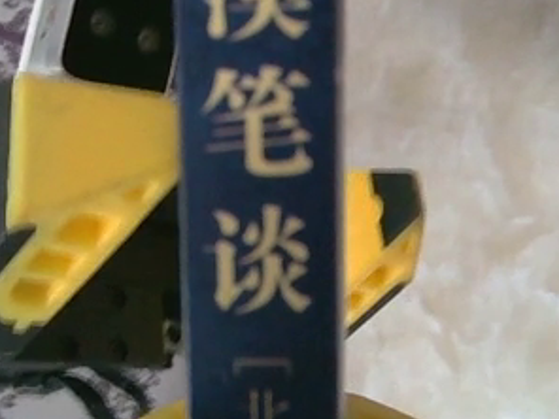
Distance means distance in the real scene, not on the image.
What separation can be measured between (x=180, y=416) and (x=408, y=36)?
16.89 inches

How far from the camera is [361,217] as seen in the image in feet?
0.710

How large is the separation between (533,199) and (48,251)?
0.882 ft

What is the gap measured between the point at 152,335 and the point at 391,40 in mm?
333

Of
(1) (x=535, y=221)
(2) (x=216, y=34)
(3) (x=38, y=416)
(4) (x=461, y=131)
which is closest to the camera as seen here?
(2) (x=216, y=34)

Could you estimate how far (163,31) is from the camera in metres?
0.247

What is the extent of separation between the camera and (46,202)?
0.147 metres

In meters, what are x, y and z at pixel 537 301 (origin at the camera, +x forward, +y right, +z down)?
(0.356, 0.122, 0.043)

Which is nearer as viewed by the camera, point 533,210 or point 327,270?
point 327,270

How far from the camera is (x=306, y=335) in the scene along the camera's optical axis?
0.052m

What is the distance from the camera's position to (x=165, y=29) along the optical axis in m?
0.247

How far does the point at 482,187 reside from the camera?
40.0 centimetres

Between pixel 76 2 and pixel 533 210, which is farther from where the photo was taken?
pixel 533 210

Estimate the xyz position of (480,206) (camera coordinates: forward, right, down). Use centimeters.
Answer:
(40.0, 10.8, -0.2)

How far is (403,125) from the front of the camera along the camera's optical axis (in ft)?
1.553

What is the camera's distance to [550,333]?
347 millimetres

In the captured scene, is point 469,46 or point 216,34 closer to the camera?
point 216,34

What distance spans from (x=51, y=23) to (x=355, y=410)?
0.616 feet

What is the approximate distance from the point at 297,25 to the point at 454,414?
0.385 metres

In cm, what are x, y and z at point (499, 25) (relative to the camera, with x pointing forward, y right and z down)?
(40.0, 12.0, -10.1)

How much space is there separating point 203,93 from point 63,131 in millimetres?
110

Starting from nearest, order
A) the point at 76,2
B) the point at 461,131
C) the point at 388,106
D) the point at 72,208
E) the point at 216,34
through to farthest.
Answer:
the point at 216,34 < the point at 72,208 < the point at 76,2 < the point at 461,131 < the point at 388,106

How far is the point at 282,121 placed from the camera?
0.049 meters
